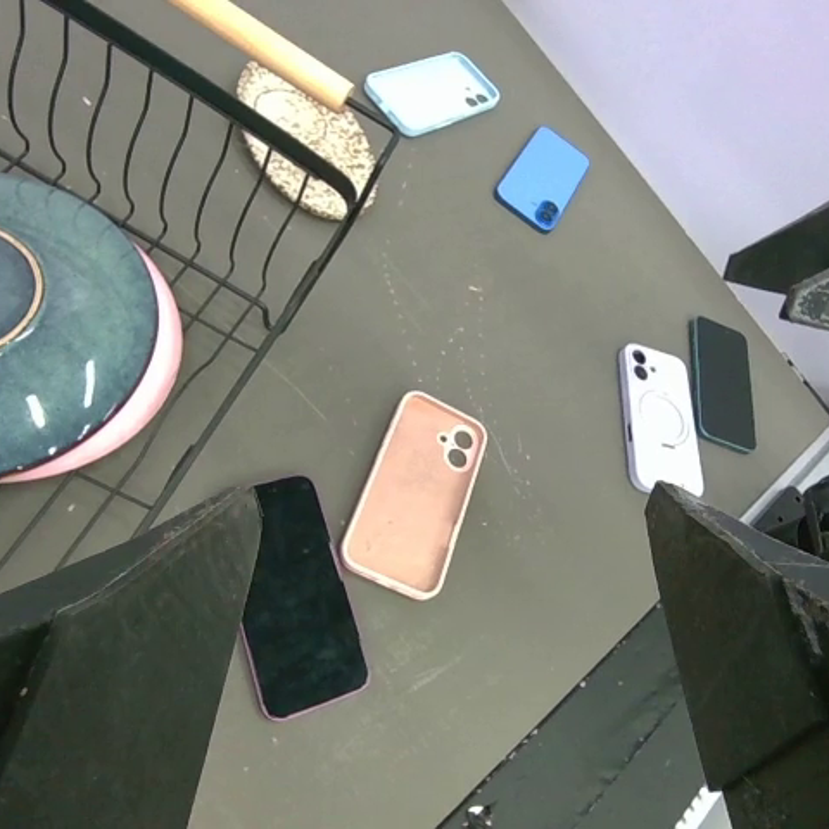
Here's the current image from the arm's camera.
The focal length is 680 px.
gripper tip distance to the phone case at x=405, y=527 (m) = 0.343
